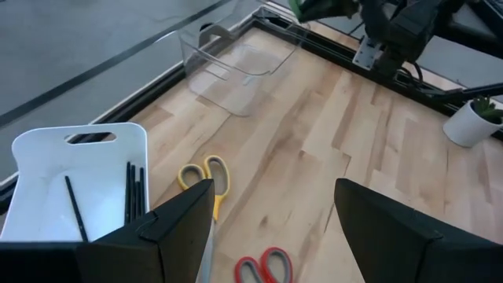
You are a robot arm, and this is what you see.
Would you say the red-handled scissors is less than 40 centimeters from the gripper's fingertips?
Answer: yes
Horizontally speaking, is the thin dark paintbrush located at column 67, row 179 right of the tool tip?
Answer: no
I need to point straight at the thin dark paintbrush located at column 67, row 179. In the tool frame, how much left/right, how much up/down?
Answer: 26.3 centimeters left / 10.6 centimeters down
